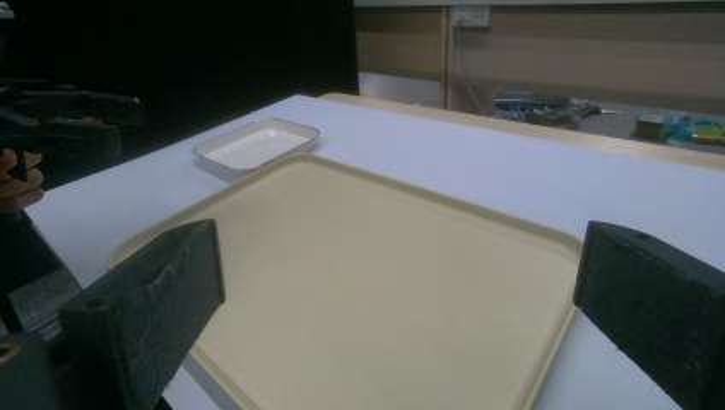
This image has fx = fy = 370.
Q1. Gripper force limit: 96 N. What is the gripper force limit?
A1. 96 N

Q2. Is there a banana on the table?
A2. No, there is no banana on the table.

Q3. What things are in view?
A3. A beige tray and a white rectangular dish on a white table, dark gripper jaws, part of a hand at the left, and some clutter in the background.

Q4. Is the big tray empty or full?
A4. Empty

Q5. What's the depth of the tray @ <377, 274> in this frame in cm? Digits only.
A5. 32.2

Q6. Give the depth of point <315, 209> relative to the camera. I need it in cm. Digits only.
A6. 41.6

